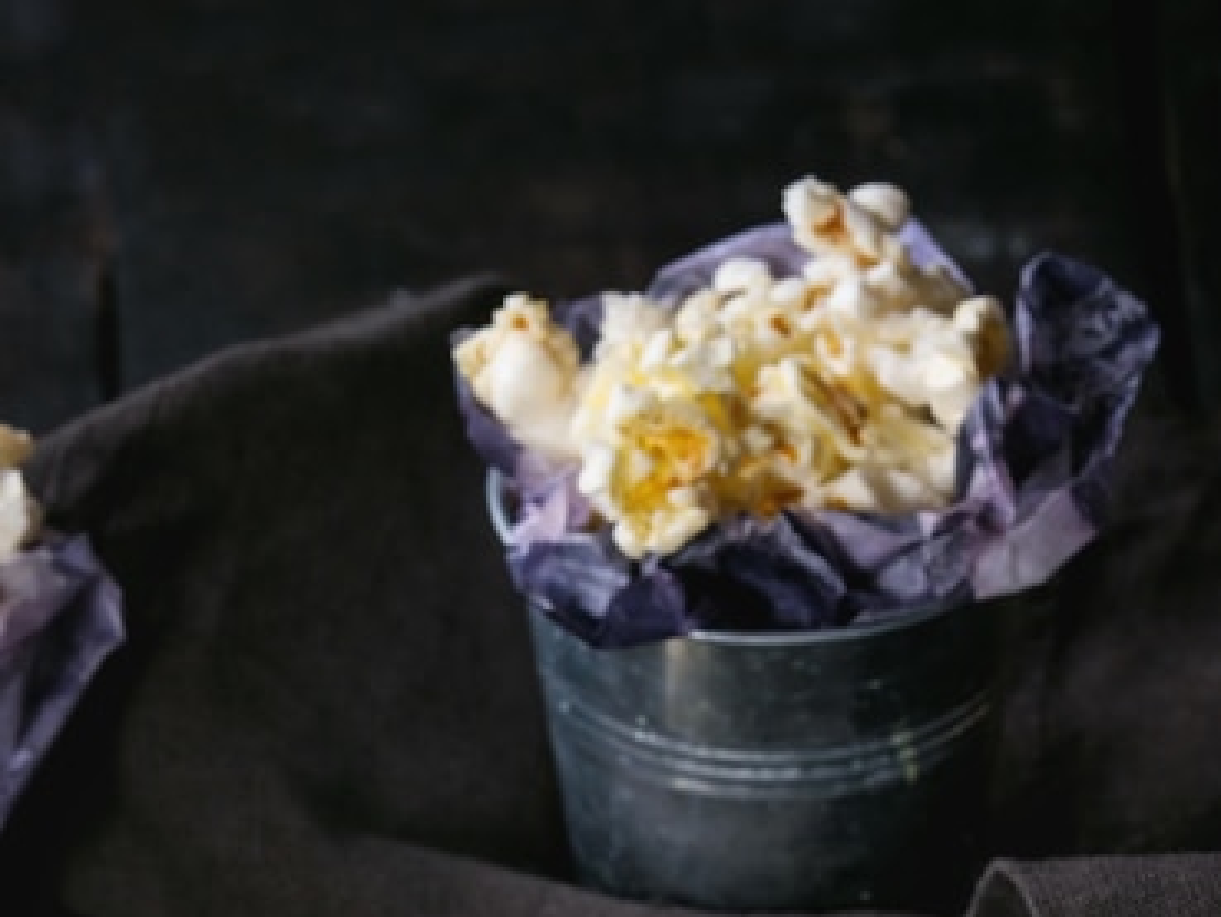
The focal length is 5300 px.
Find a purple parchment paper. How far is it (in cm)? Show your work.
Pixel: (828, 547)
Opposite edges: (511, 574), (1133, 402)
Size in the image = √((1133 − 511)² + (574 − 402)²) = 645 px
Physical size ≈ 12.4 cm
Distance from the camera = focal length × physical size ÷ size in the image = 5300 × 12.4 ÷ 645 = 101.9 cm
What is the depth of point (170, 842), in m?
1.065
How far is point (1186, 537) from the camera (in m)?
1.133
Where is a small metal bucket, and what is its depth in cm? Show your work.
Pixel: (775, 759)
Opposite edges: (557, 759), (987, 759)
Size in the image = 987 − 557 = 430 px
Physical size ≈ 8.5 cm
Distance from the camera = focal length × physical size ÷ size in the image = 5300 × 8.5 ÷ 430 = 104.8 cm
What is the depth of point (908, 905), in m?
1.061
